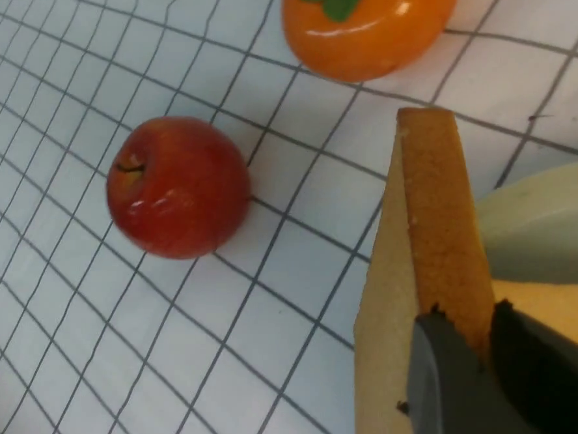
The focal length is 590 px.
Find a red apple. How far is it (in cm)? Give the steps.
Location: (178, 176)
Edge pixels: (119, 150), (238, 226)
Size in pixels = √((238 - 119)² + (226 - 150)²) = 141 px
True size ≈ 7.7 cm
Distance from the camera = focal length · true size / size in pixels = 590 · 7.7 / 141 = 32.2 cm
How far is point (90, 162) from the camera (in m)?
0.48
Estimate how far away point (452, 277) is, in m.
0.13
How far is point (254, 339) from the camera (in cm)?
32.7
